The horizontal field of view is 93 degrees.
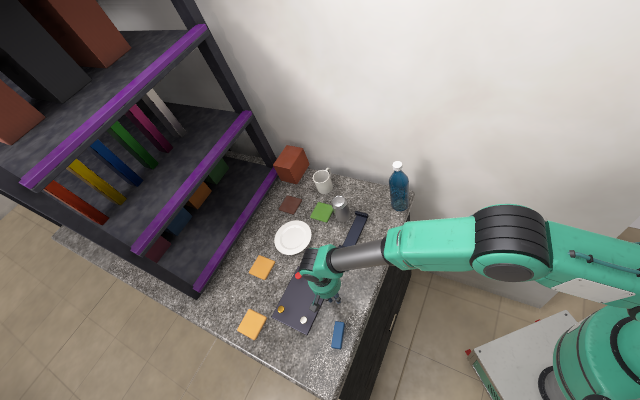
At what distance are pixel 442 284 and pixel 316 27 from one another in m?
1.682

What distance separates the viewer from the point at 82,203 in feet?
3.362

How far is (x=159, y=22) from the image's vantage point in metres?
1.244

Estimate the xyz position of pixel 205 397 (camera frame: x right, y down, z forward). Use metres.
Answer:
(-0.719, 1.239, 1.927)

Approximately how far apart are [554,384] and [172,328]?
7.464 feet

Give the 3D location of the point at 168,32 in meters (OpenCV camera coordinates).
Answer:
(-0.528, -0.584, 1.071)

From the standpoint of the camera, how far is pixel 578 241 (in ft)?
1.653

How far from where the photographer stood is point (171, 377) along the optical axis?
205.2 cm

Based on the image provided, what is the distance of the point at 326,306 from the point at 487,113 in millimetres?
840

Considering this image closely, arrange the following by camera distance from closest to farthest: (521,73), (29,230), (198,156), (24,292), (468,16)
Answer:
1. (468,16)
2. (521,73)
3. (198,156)
4. (24,292)
5. (29,230)

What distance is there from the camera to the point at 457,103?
943 millimetres

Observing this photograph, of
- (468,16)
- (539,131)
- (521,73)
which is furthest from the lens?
(539,131)

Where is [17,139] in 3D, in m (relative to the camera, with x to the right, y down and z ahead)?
(-0.850, -0.170, 0.862)

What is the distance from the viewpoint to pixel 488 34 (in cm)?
75.4

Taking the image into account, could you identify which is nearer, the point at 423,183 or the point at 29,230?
the point at 423,183

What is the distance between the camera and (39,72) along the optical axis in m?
0.870

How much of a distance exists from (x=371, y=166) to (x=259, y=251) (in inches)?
24.69

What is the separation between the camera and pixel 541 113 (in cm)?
85.3

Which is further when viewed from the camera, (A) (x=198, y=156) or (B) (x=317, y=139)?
(B) (x=317, y=139)

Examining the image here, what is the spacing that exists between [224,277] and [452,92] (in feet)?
3.653

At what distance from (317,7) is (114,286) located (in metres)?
2.774

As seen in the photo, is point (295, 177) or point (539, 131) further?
point (295, 177)

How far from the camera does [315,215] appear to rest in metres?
1.373
